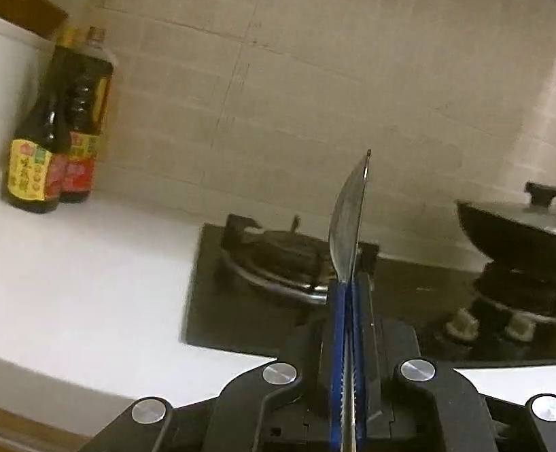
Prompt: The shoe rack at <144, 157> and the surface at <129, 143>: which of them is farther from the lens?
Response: Shoe rack not visible.

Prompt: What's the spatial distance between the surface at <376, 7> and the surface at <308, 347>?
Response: 86 centimeters.

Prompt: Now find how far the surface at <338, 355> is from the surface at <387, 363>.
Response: 1 centimeter.

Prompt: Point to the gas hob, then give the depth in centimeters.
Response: <268, 281>, 52 centimeters

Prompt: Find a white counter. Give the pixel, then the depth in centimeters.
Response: <30, 281>, 37 centimeters

